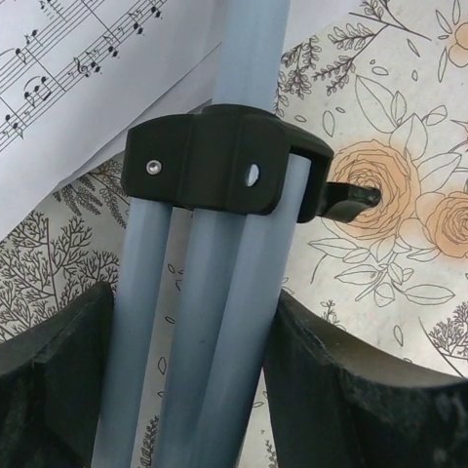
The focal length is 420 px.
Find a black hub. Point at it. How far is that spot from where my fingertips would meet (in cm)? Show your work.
Where the fingertips would meet: at (185, 290), depth ≈ 14.9 cm
Black hub: at (223, 161), depth ≈ 10.4 cm
Ahead = object depth − fingertip depth = 10.4 − 14.9 = -4.5 cm
Right of the fingertips ≈ 1.0 cm
Down from the fingertips ≈ -3.7 cm
Distance = √(ahead² + right² + down²) = √((-4.5)² + 1.0² + (-3.7)²) = 5.9 cm
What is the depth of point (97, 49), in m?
0.16
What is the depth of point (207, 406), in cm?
11.5
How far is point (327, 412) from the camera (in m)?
0.07
